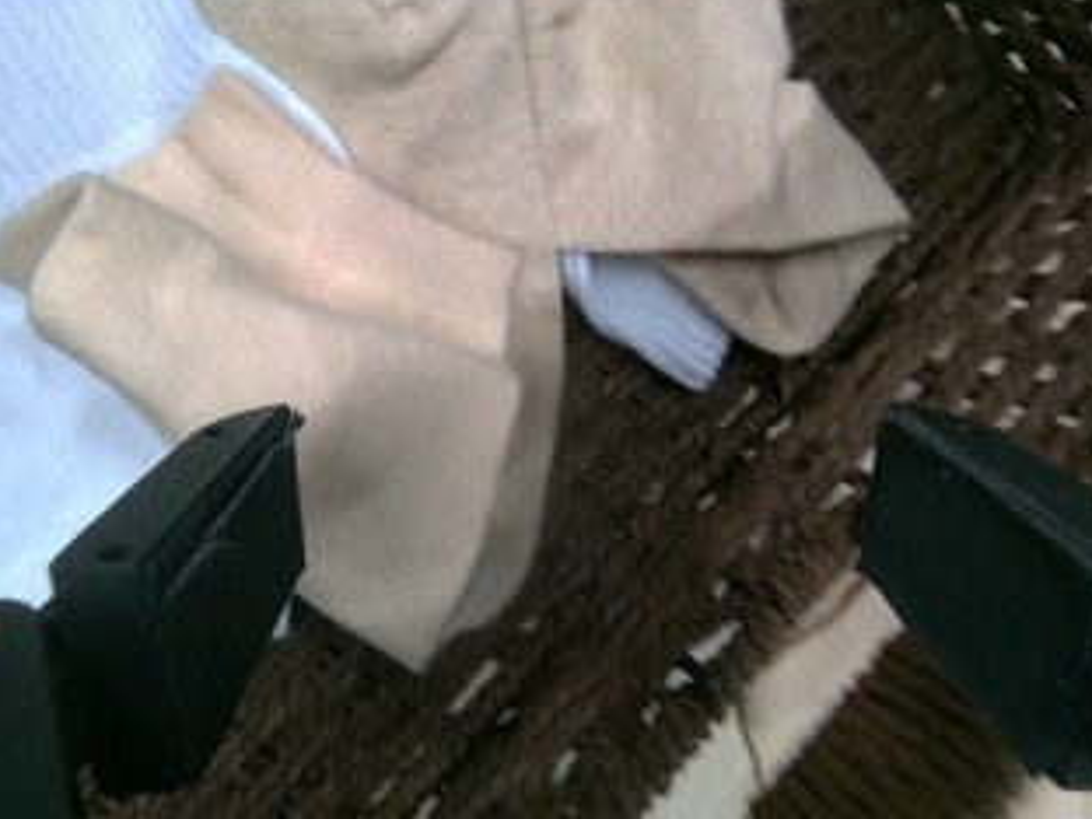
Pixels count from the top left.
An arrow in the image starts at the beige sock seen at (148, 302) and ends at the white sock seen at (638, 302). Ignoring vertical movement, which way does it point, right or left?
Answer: right
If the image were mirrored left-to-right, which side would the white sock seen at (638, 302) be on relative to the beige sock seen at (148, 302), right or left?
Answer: left
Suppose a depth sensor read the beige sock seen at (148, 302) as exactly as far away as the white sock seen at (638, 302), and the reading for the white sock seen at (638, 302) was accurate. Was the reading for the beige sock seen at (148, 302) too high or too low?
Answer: too high
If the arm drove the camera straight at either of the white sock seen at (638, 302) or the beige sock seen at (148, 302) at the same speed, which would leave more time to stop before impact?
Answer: the white sock
